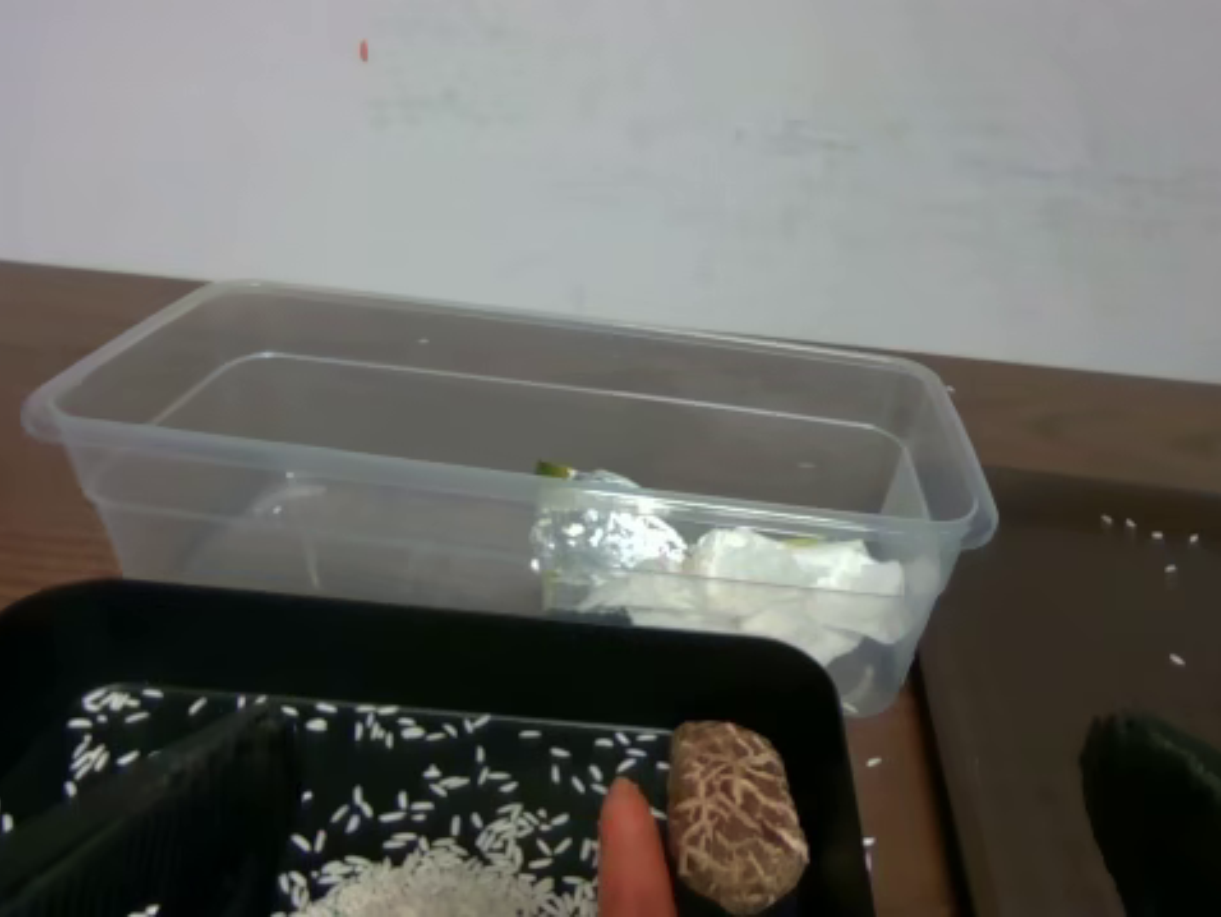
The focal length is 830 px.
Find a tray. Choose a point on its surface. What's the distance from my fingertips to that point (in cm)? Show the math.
Where the fingertips would meet: at (692, 751), depth ≈ 9.5 cm
Tray: at (527, 685), depth ≈ 29.1 cm
Ahead = object depth - fingertip depth = 29.1 - 9.5 = 19.6 cm
Right of the fingertips ≈ -6.0 cm
Down from the fingertips ≈ 4.6 cm
Distance = √(ahead² + right² + down²) = √(19.6² + (-6.0)² + 4.6²) = 21.0 cm
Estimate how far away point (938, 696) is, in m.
0.32
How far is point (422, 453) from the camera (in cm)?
39.3
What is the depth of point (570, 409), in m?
0.38
